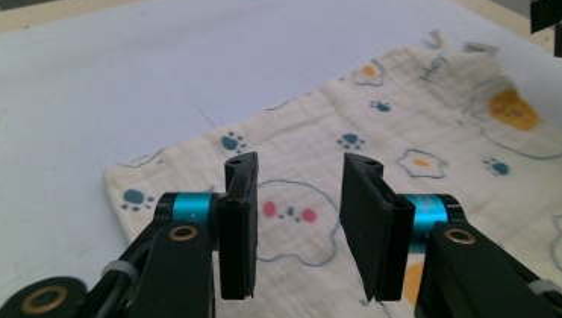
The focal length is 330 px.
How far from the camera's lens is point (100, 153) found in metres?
0.187

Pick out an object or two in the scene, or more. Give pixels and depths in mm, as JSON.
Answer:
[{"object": "cloth", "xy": [402, 135], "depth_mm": 230}]

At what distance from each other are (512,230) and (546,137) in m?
0.103

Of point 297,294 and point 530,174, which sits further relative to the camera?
point 530,174

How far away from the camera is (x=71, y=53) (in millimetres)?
240

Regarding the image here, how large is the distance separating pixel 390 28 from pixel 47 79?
0.293m

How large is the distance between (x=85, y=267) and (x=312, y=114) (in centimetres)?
16.2

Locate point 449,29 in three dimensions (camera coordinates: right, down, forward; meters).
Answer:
(0.168, -0.129, 0.336)

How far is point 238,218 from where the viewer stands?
7.3 centimetres

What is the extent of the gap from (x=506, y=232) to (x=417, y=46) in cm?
18.6

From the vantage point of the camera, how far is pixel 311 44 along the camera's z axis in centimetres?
28.6

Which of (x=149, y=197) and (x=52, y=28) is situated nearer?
(x=149, y=197)

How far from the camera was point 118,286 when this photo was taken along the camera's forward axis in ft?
0.193

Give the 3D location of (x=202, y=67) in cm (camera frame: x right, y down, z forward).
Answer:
(-6.0, -6.9, 24.8)

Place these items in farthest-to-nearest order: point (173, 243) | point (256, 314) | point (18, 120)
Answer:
point (18, 120)
point (256, 314)
point (173, 243)

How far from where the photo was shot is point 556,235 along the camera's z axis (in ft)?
0.639

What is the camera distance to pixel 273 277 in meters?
0.156

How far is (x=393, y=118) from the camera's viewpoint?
0.787 feet
